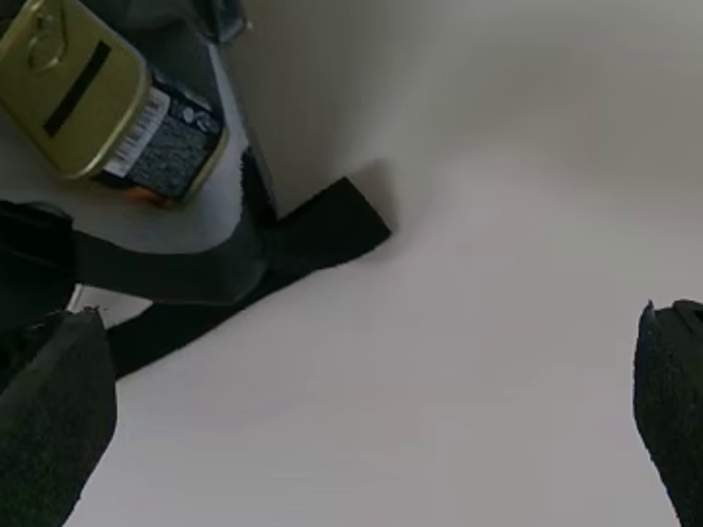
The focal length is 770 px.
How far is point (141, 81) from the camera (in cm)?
28.8
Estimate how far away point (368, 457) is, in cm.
26.1
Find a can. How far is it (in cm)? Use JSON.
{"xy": [108, 121], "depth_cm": 29.1}
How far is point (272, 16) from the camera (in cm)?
32.2
